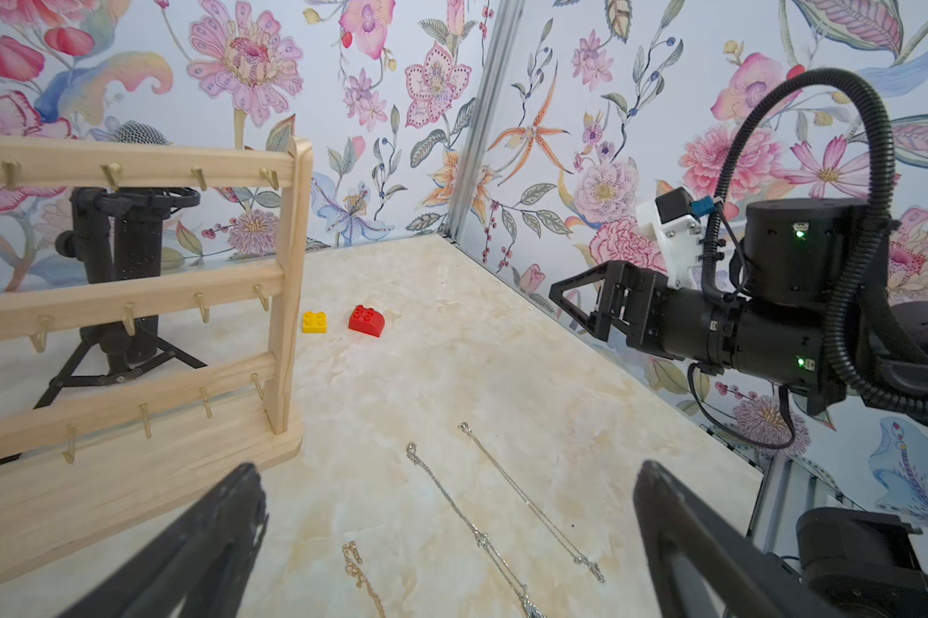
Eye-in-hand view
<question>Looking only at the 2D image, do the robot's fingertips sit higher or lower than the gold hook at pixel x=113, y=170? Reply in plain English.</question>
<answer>The robot's fingertips are lower in the 2D image.</answer>
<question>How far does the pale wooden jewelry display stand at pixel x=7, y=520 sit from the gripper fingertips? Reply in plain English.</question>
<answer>The distance separating the pale wooden jewelry display stand at pixel x=7, y=520 from the fingertips is 38.7 centimetres.</answer>
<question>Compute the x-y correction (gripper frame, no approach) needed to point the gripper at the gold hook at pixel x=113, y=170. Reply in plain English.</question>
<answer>To line the gripper up with the gold hook at pixel x=113, y=170 in its own frame, it should move 19.1 centimetres left and 3.7 centimetres up.</answer>
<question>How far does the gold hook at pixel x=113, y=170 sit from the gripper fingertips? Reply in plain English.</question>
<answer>The distance separating the gold hook at pixel x=113, y=170 from the fingertips is 24.9 centimetres.</answer>
